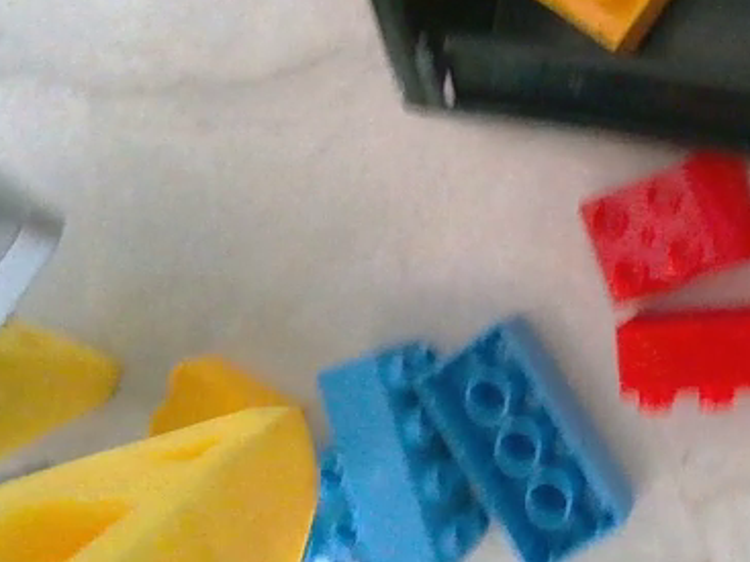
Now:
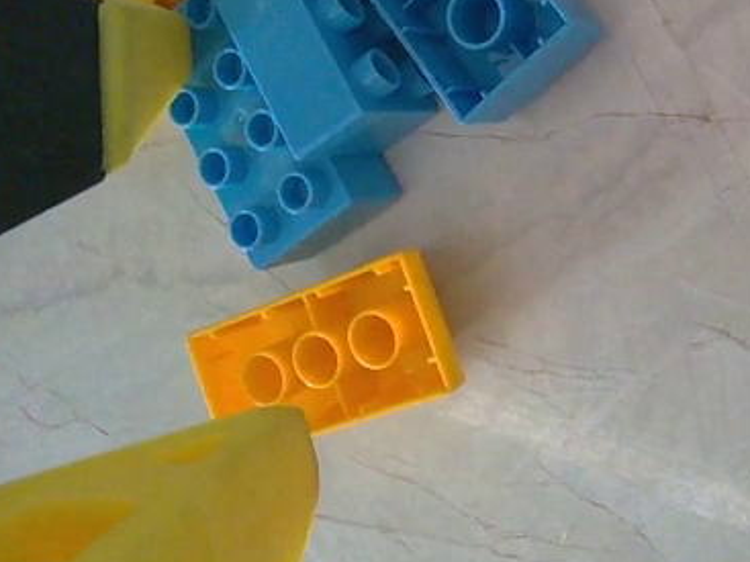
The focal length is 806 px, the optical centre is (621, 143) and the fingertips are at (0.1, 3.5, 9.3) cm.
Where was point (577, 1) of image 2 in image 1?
[618, 477]
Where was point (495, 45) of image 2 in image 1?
[559, 529]
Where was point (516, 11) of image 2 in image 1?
[577, 505]
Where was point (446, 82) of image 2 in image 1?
[519, 555]
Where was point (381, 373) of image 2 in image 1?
out of view
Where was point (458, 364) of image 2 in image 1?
out of view
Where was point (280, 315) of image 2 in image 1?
out of view
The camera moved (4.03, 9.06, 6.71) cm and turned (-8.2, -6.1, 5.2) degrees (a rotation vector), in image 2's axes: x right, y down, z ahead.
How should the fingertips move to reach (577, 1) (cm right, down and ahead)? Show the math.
In image 1: (618, 477)
Lens distortion: small
Corrected for the turn = (618, 477) rotated by (8.2, 6.1, -5.2) degrees = (726, 346)
Shift in y = 346 − 1 = 345 px
Pixels from centre = 346 − 143 = 203 px
Depth = (focal length × move down − pixels from centre × move ahead) / shift = (806 × 9.06 − 203 × 6.71) / 345 = (7302.36 − 1362.13) / 345 = 5940.23 / 345 = 17.2 cm
Right of the camera = (x − centre x) × depth / focal length = (577 − 621) × 17.2 / 806 = -0.9 cm
Down from the camera = (y − centre y) × depth / focal length = (1 − 143) × 17.2 / 806 = -3.0 cm
From the fingertips = (right, down, depth) − fingertips = (-0.9, -3.0, 17.2) − (0.1, 3.5, 9.3) = (-1.0, -6.5, 7.9) cm
Between the fingers? no
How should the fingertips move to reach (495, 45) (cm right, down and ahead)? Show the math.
In image 1: (559, 529)
Lens distortion: small
Corrected for the turn = (559, 529) rotated by (8.2, 6.1, -5.2) degrees = (674, 395)
Shift in y = 395 − 45 = 350 px
Pixels from centre = 395 − 143 = 252 px
Depth = (focal length × move down − pixels from centre × move ahead) / shift = (806 × 9.06 − 252 × 6.71) / 350 = (7302.36 − 1690.92) / 350 = 5611.44 / 350 = 16.0 cm
Right of the camera = (x − centre x) × depth / focal length = (495 − 621) × 16.0 / 806 = -2.5 cm
Down from the camera = (y − centre y) × depth / focal length = (45 − 143) × 16.0 / 806 = -1.9 cm
From the fingertips = (right, down, depth) − fingertips = (-2.5, -1.9, 16.0) − (0.1, 3.5, 9.3) = (-2.6, -5.4, 6.7) cm
Between the fingers? no
